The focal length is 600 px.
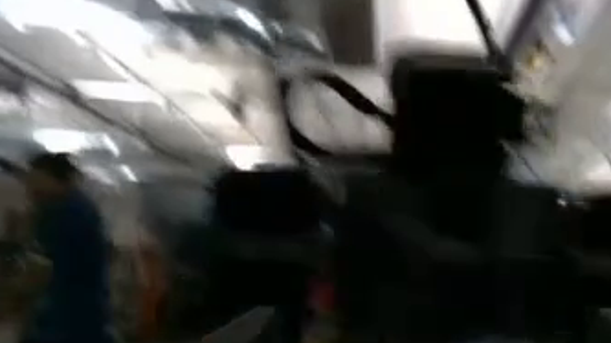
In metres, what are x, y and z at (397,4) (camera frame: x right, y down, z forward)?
(0.493, -0.871, 3.179)

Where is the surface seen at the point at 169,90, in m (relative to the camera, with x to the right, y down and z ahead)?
(-0.856, -0.510, 4.059)

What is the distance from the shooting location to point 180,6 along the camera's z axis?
3.575 meters

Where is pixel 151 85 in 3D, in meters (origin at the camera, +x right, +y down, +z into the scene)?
(-0.972, -0.544, 4.066)

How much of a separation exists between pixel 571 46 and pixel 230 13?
6.168 feet

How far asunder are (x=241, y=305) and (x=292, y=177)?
55 millimetres

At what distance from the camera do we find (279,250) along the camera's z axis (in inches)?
9.26

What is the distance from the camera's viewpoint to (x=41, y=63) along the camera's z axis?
13.251 ft

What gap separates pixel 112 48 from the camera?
3.897m

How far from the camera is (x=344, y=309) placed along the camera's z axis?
0.674 ft

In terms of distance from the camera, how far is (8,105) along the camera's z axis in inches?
165.66

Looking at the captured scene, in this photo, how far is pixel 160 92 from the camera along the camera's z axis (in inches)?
160.43

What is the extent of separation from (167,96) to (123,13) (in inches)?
23.47

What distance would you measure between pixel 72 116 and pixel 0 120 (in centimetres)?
42.5

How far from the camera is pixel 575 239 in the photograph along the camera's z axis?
225 millimetres

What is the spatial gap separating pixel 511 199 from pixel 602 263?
0.145 ft

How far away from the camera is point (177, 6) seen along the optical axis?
11.755ft
